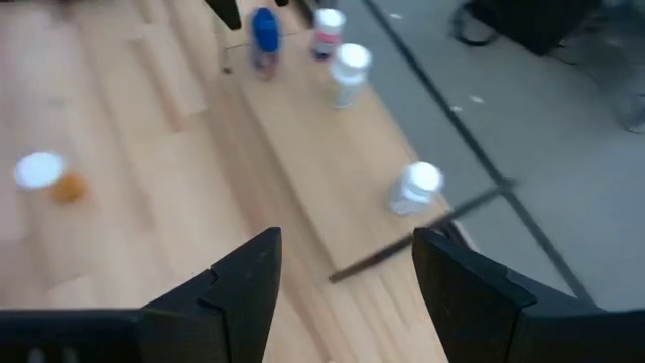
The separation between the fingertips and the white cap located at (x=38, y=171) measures 43.7 cm.
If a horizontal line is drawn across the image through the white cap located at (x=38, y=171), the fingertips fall below it.
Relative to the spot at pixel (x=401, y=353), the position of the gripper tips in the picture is higher.
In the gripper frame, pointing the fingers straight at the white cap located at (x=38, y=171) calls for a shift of 34.1 cm left and 6.5 cm down.
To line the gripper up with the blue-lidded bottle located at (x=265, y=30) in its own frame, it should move 8.6 cm left and 9.5 cm up.
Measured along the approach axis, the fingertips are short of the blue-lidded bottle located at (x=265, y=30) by 39.8 cm.
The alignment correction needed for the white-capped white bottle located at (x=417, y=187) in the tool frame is 11.1 cm right and 9.1 cm down.
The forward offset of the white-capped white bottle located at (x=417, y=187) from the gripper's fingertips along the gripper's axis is 28.5 cm.
